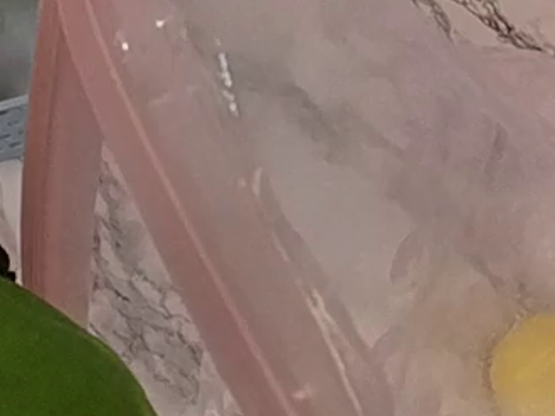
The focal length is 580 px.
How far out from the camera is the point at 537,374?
30.4 cm

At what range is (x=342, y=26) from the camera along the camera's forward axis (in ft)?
1.26

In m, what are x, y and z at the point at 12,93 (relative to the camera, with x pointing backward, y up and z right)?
(-0.387, 0.081, -0.193)

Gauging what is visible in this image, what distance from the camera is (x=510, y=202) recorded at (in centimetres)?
34.6

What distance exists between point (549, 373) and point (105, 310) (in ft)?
0.89

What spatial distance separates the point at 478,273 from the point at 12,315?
313 mm

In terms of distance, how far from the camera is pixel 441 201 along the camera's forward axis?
0.35 m

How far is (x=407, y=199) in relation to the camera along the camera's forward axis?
1.139ft

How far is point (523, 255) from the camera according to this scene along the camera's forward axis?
33.6cm

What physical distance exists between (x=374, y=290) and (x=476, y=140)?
120 millimetres

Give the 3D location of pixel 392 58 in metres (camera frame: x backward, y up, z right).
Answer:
(-0.376, 0.101, 0.077)

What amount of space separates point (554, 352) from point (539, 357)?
10 mm

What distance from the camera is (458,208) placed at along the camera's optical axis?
34.6 centimetres

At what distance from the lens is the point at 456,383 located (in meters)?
0.31

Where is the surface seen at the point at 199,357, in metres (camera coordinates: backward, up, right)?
(-0.338, -0.089, -0.048)

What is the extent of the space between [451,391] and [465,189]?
0.410 ft

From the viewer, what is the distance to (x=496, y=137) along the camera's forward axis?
0.36 metres
